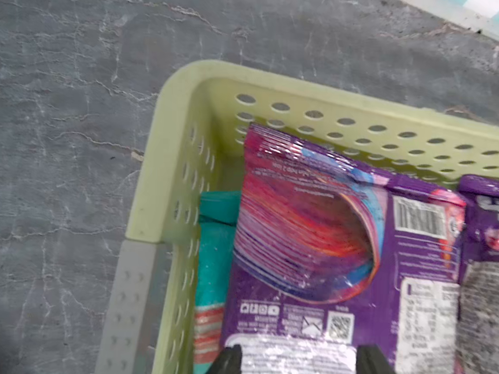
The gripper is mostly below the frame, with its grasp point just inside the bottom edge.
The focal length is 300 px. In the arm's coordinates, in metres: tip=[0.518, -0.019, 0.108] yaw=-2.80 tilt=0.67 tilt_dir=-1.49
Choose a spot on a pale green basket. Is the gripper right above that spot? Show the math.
Pale green basket: pixel (215, 97)
Where the gripper would land: (279, 338)
Gap right in the image ≈ -0.028 m
Gap up in the image ≈ 0.094 m
Image right, in the arm's axes = (cos(yaw), sin(yaw)) = (cos(-2.80), sin(-2.80)) = (-0.942, -0.335)
Image up, in the arm's axes = (-sin(yaw), cos(yaw)) = (0.335, -0.942)
Move = gap right × image right + gap up × image up = -0.028 × (-0.942, -0.335) + 0.094 × (0.335, -0.942) = (0.058, -0.079) m
Goal = tip + move = (0.518, -0.019) + (0.058, -0.079) = (0.576, -0.098) m
Distance to move = √(0.058² + (-0.079)²) = 0.098 m
Lined up (within 0.02 m)? 0.098 ≥ 0.02, so no
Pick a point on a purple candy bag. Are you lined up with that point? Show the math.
Purple candy bag: pixel (321, 297)
Where the gripper would land: (279, 338)
Gap right in the image ≈ 0.018 m
Gap up in the image ≈ 0.016 m
Image right, in the arm's axes = (cos(yaw), sin(yaw)) = (cos(-2.80), sin(-2.80)) = (-0.942, -0.335)
Image up, in the arm's axes = (-sin(yaw), cos(yaw)) = (0.335, -0.942)
Move = gap right × image right + gap up × image up = 0.018 × (-0.942, -0.335) + 0.016 × (0.335, -0.942) = (-0.012, -0.021) m
Goal = tip + move = (0.518, -0.019) + (-0.012, -0.021) = (0.506, -0.040) m
Distance to move = √((-0.012)² + (-0.021)²) = 0.024 m
Lined up (within 0.02 m)? 0.024 ≥ 0.02, so no
